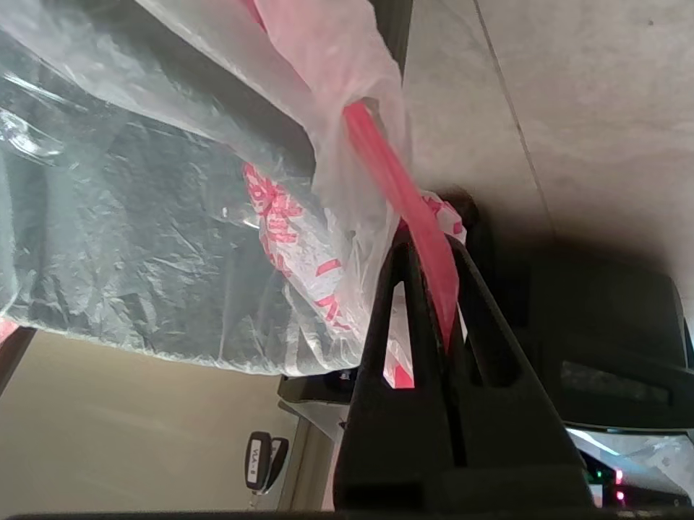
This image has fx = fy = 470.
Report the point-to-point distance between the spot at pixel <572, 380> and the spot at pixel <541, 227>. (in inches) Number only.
9.1
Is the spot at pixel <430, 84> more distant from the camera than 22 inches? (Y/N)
N
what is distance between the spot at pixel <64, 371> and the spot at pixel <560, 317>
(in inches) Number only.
43.4
